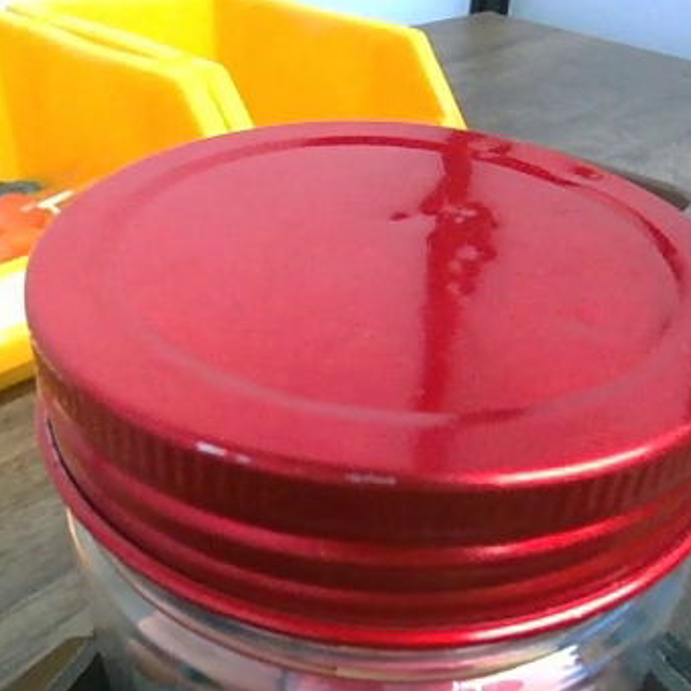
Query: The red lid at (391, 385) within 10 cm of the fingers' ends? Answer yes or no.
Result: Yes
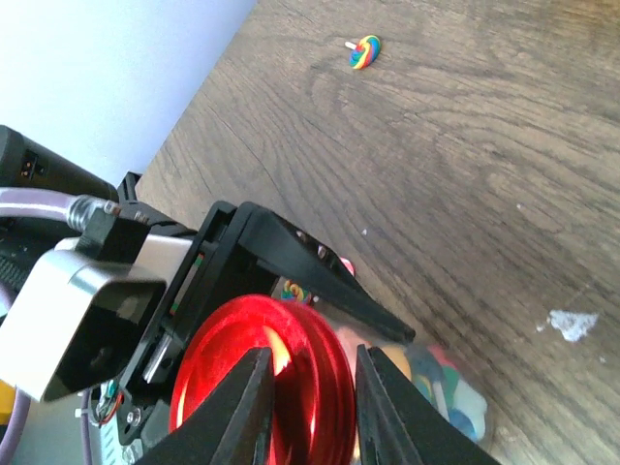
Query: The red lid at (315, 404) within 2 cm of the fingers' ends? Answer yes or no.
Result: Yes
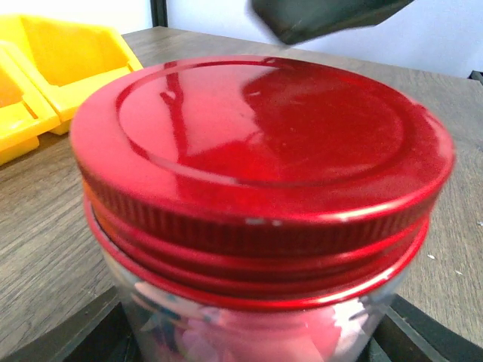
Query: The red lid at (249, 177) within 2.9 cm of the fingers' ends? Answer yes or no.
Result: No
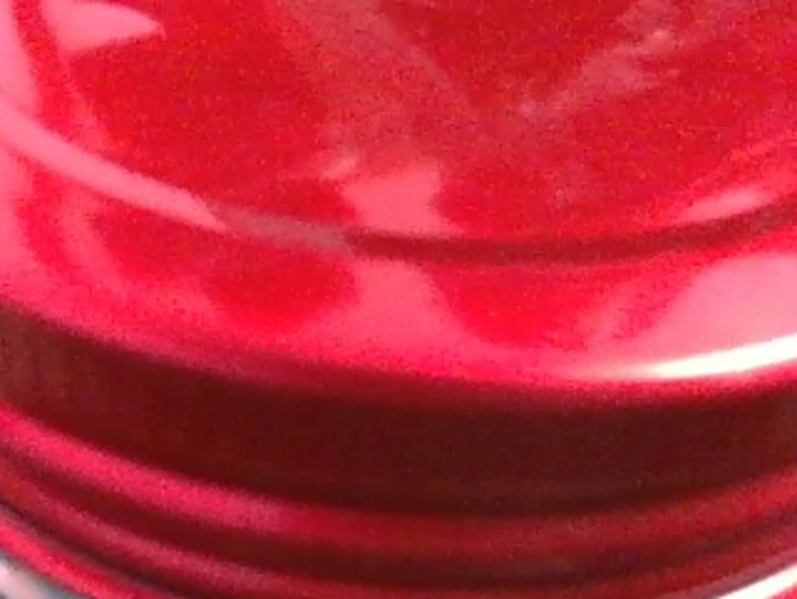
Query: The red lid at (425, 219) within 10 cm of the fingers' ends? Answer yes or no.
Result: Yes
